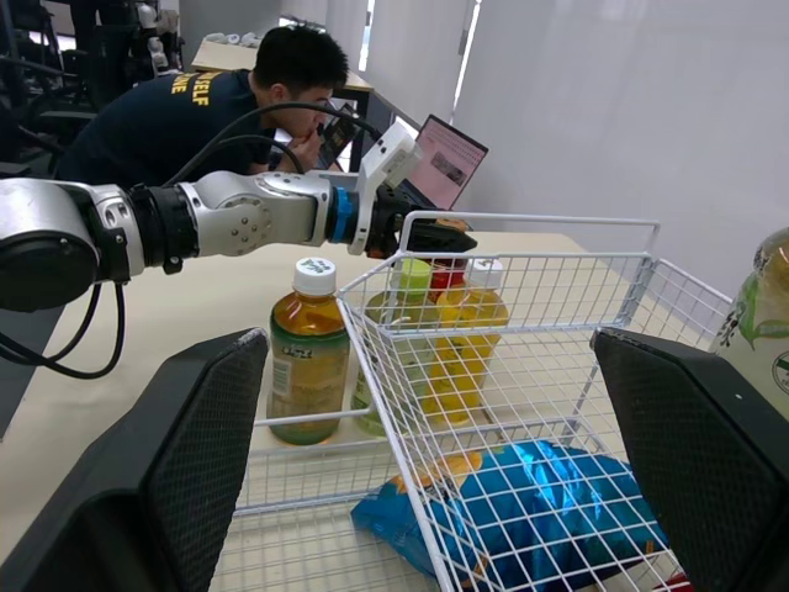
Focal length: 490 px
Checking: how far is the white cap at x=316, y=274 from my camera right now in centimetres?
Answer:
34.1
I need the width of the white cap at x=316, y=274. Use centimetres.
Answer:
3.0
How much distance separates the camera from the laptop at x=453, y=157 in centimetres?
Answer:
126.5
